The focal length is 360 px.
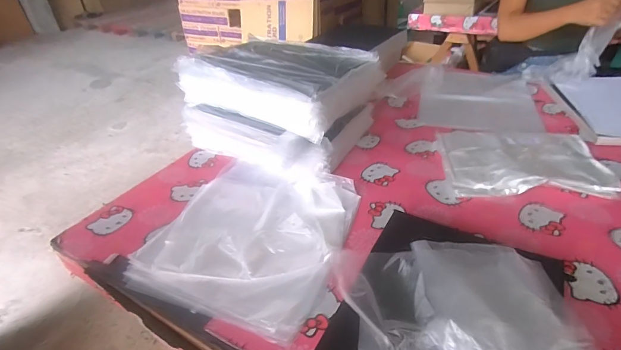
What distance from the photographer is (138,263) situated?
0.633 m

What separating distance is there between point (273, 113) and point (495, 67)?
1135mm

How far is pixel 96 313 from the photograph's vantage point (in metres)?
1.563

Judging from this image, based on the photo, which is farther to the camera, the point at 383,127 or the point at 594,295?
the point at 383,127

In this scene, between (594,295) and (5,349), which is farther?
(5,349)

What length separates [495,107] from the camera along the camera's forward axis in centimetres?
108.2

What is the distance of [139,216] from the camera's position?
0.753 m

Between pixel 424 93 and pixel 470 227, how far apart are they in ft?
1.909

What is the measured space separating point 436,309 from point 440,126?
0.668 metres

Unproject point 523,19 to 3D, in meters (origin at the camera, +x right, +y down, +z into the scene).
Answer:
(0.729, -0.531, 1.242)

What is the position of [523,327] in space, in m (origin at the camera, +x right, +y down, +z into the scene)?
(0.237, 0.169, 0.402)

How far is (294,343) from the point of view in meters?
0.505

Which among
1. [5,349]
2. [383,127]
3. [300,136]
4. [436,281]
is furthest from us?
[5,349]

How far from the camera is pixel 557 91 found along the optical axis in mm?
1131

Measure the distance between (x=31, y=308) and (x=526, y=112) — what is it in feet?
6.998

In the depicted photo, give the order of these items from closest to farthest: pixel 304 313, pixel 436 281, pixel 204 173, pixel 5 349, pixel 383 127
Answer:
pixel 436 281 < pixel 304 313 < pixel 204 173 < pixel 383 127 < pixel 5 349

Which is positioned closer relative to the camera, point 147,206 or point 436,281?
point 436,281

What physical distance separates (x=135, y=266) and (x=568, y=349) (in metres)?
0.623

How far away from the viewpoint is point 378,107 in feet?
3.621

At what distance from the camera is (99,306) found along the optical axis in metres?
1.588

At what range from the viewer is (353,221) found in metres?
0.700

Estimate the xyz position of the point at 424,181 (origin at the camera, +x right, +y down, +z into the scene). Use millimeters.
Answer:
(248, 15, 789)

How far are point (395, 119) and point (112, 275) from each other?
0.797m
